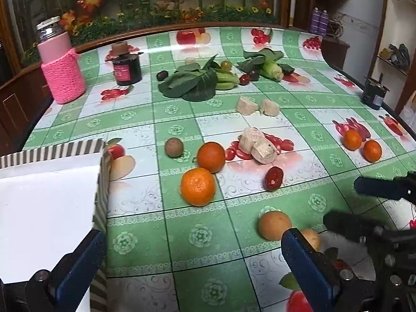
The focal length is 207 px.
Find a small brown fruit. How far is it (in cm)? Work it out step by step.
Location: (174, 147)
Endpoints: (173, 137), (173, 158)
Size in the image = 158 - 137 = 21 px
Real size ≈ 2.3 cm
Depth = focal length × real size / size in the image = 207 × 2.3 / 21 = 22.7 cm
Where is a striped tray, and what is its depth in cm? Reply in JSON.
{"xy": [20, 219], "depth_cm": 16.9}
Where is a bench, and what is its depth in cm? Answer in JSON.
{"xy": [204, 239], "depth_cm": 17.0}
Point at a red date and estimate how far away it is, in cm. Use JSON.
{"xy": [273, 179], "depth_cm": 19.2}
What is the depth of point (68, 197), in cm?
19.3
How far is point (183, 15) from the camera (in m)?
0.982
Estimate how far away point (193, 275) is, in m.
0.147
